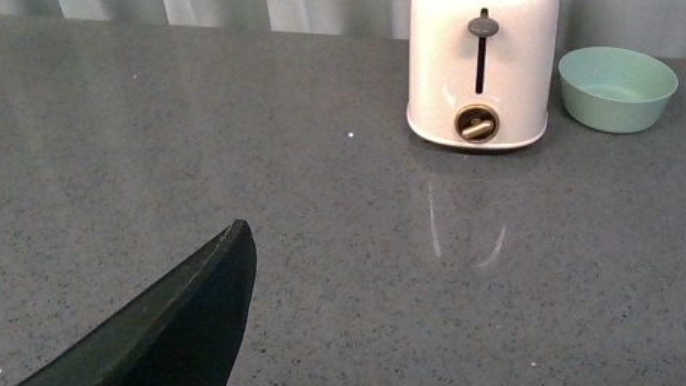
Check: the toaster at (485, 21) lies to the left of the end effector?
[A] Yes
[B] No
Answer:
B
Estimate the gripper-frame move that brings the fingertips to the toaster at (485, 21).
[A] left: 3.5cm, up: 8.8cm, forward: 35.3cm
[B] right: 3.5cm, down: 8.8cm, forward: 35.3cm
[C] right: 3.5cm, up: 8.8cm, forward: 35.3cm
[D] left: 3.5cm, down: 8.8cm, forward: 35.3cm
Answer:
B
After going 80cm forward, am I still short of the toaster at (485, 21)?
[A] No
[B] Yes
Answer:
A
